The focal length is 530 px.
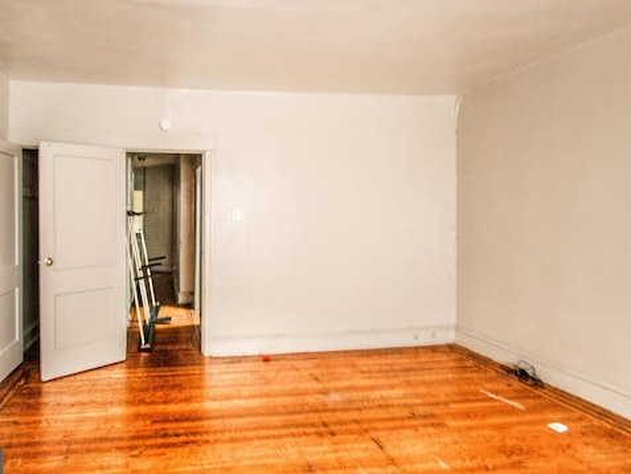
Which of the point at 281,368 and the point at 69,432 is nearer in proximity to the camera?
the point at 69,432

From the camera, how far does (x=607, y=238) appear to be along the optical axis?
11.6 ft

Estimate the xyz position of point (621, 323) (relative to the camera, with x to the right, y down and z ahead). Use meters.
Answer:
(2.02, 0.57, 3.41)

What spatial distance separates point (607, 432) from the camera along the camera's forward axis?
3.16m

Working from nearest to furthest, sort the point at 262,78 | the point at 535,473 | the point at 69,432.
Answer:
1. the point at 535,473
2. the point at 69,432
3. the point at 262,78

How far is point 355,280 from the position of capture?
5.44 metres

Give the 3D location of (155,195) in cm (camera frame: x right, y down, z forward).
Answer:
(-339, -89, 1159)

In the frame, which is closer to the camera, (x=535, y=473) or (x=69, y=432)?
(x=535, y=473)

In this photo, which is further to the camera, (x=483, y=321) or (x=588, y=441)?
(x=483, y=321)

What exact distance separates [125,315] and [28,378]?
0.90 metres

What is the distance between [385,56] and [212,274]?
8.51 ft

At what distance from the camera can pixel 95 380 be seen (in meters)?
4.50

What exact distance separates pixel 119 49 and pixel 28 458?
2.75 meters

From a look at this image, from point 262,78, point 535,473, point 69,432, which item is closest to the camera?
point 535,473

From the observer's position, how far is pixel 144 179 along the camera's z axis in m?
11.6

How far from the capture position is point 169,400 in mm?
3952

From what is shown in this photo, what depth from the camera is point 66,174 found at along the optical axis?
4652mm

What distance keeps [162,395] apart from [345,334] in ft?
6.53

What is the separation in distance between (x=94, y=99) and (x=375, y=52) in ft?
8.80

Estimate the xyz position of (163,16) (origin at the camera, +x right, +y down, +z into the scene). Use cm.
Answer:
(-91, -133, 328)

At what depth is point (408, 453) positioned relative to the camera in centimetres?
295

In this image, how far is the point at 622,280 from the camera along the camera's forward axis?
11.2 feet

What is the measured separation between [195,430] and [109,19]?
8.49ft
